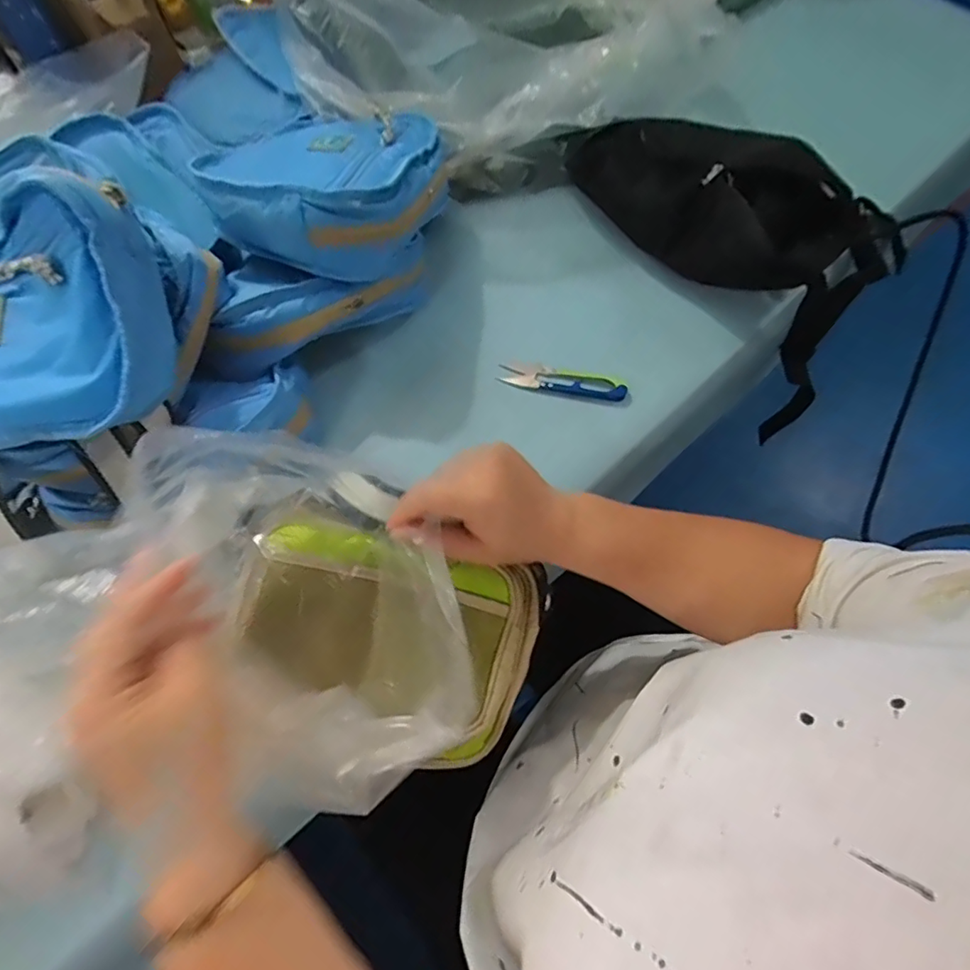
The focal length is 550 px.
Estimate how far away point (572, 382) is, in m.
0.506
